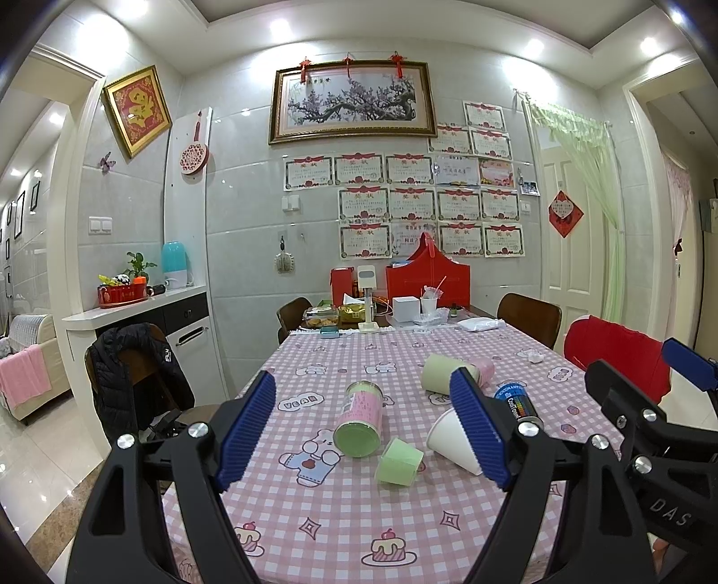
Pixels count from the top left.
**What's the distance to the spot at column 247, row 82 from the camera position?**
Around 4.2 ft.

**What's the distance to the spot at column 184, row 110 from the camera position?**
Around 4.3 ft.

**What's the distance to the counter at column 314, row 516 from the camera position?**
Around 0.8 ft.

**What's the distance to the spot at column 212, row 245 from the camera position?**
Around 4.9 ft.

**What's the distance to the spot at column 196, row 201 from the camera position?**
Around 4.6 ft.

